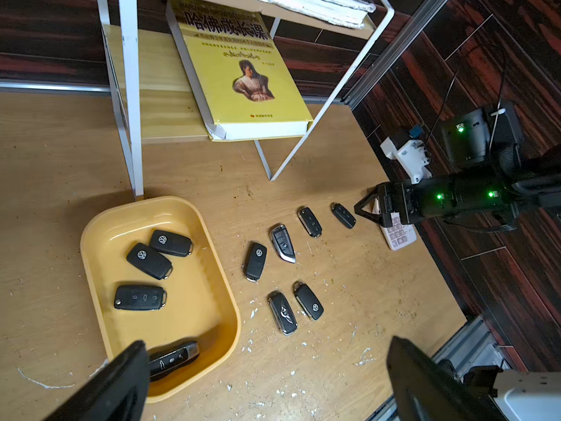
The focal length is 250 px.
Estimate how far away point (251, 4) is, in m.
0.22
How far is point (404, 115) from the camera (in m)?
0.74
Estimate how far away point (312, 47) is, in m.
0.64
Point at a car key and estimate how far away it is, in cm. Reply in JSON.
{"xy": [144, 257], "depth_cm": 39.5}
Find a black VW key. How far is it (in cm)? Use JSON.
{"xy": [136, 297], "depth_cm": 36.7}
